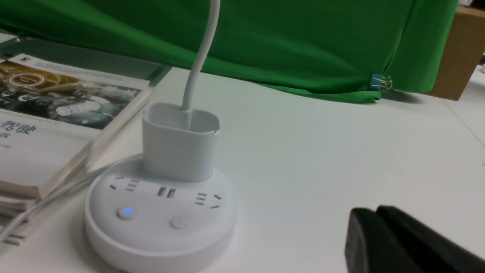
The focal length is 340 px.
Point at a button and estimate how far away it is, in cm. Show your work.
Location: (127, 212)
Endpoints: (118, 215), (137, 211)
Apparent size = √((137 − 118)² + (215 − 211)²) = 19 px
Actual size ≈ 1.5 cm
Distance = focal length × actual size / apparent size = 340 × 1.5 / 19 = 26.8 cm
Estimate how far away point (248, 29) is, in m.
0.532
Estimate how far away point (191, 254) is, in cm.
25.2
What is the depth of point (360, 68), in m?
0.541
